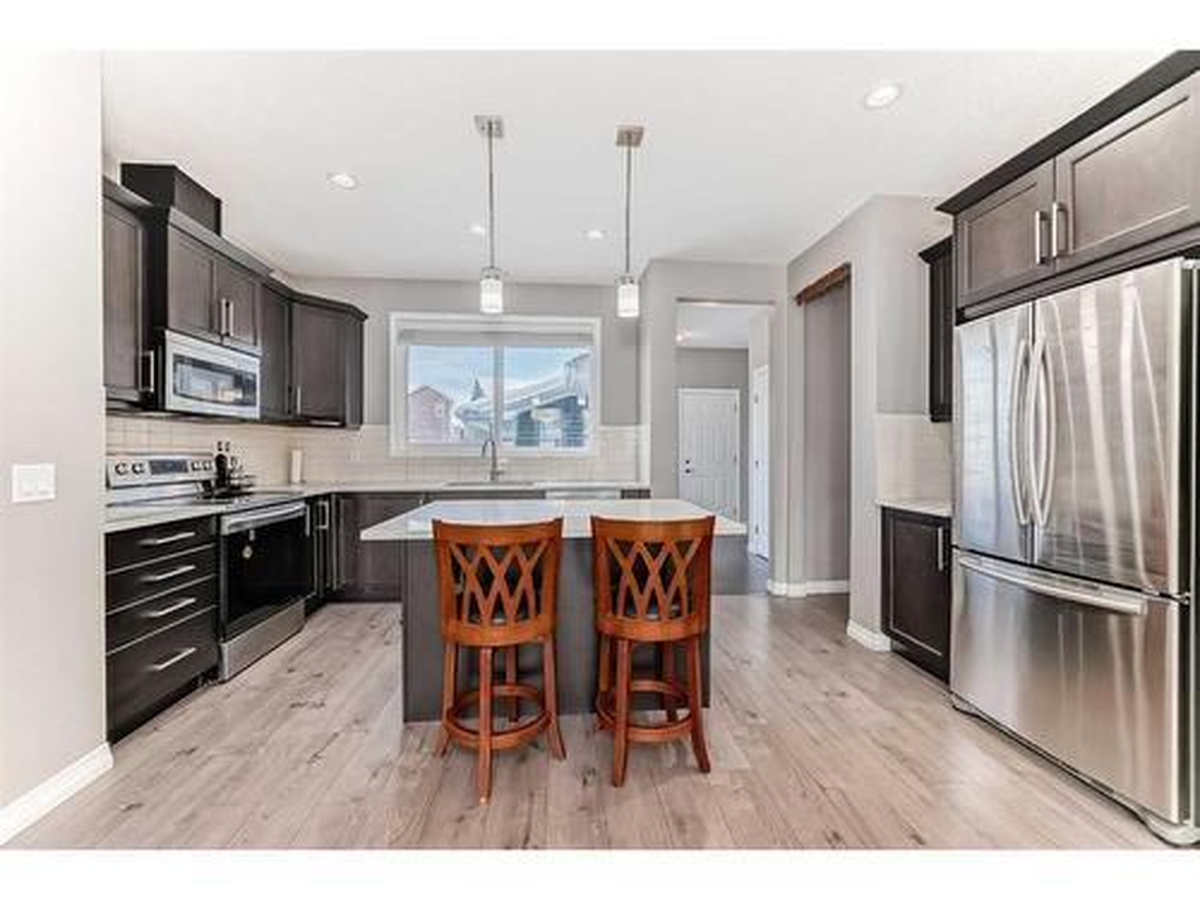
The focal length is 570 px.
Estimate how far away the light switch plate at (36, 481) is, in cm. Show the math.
Opposite edges: (11, 483), (56, 483)
Real span ≈ 14.6 cm
Span in pixels = 56 − 11 = 45 px
Distance from the camera = focal length × real span ÷ span in pixels = 570 × 14.6 ÷ 45 = 184.9 cm
